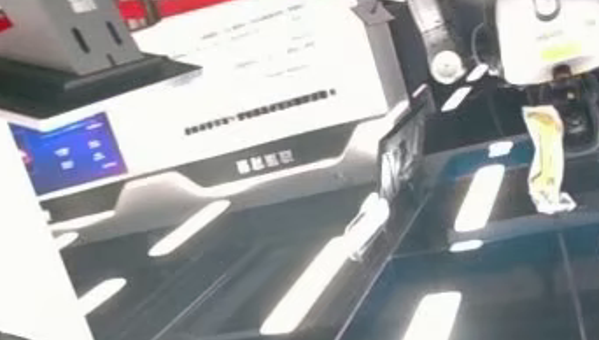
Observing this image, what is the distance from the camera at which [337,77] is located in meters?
7.780

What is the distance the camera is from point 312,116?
7958mm

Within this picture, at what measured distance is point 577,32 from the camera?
1.925 meters

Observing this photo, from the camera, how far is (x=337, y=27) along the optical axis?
763.3 cm

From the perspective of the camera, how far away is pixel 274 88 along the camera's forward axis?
8.004 meters
